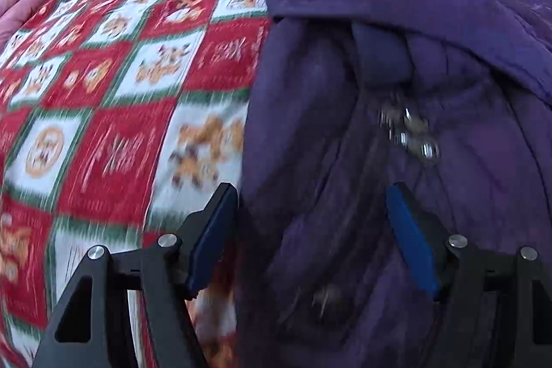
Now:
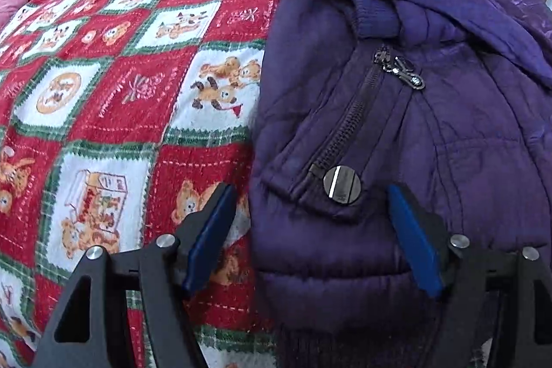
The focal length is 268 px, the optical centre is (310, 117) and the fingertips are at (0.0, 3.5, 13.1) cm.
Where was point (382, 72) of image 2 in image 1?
[388, 143]
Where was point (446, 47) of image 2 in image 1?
[467, 89]
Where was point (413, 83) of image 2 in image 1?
[426, 155]
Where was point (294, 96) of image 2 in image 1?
[283, 182]
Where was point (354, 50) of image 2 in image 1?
[356, 106]
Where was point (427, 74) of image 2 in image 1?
[444, 132]
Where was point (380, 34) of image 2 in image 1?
[388, 81]
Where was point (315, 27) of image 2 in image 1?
[307, 75]
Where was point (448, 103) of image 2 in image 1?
[467, 178]
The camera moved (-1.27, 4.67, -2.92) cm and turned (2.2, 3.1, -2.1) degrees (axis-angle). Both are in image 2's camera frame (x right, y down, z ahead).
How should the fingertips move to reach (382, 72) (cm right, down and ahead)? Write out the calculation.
In image 1: (388, 143)
Lens distortion: small
Without the rotation = (388, 143) rotated by (-2.2, -3.1, 2.1) degrees = (372, 156)
Shift in y = 156 − 72 = 84 px
Pixels from centre = 156 − 117 = 39 px
Depth = (focal length × move down − pixels from centre × move ahead) / shift = (268 × 4.67 − 39 × (-2.92)) / 84 = (1251.56 − (-113.88)) / 84 = 1365.44 / 84 = 16.3 cm
Right of the camera ≈ 4.5 cm
Down from the camera ≈ -2.8 cm
From the fingertips = (right, down, depth) − fingertips = (4.5, -2.8, 16.3) − (0.0, 3.5, 13.1) = (4.5, -6.3, 3.2) cm
Between the fingers? no
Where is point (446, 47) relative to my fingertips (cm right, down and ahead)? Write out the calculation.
In image 1: (467, 89)
Lens distortion: too large to triangulate
Depth by eye ≈ 18.7 cm
Right of the camera ≈ 10.8 cm
Down from the camera ≈ -5.5 cm
From the fingertips = (right, down, depth) − fingertips = (10.8, -5.5, 18.7) − (0.0, 3.5, 13.1) = (10.8, -9.0, 5.6) cm
Between the fingers? no
